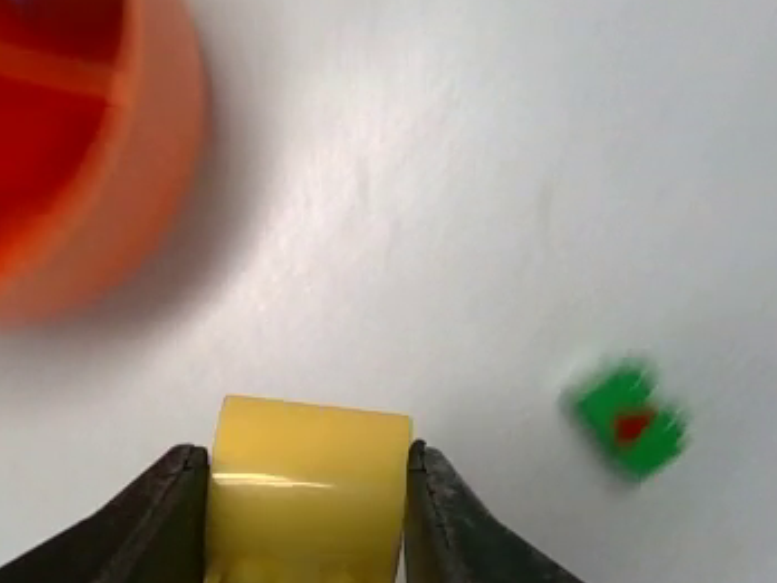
Prompt: Should the camera pan left to bring the green lego brick @ (639, 429) to the centre of the shot?
(1) no
(2) yes
Response: 1

Prompt: Which wording, farther from or closer to, turns 'the green lego brick @ (639, 429) is ___ the lens than the yellow brick @ (307, 479)' into an incorrect statement?
(1) farther from
(2) closer to
Response: 2

Prompt: If I stand where the camera is, which way do I move my hand to go from the yellow brick @ (307, 479) to the green lego brick @ (639, 429), right or left?
(1) right
(2) left
Response: 1

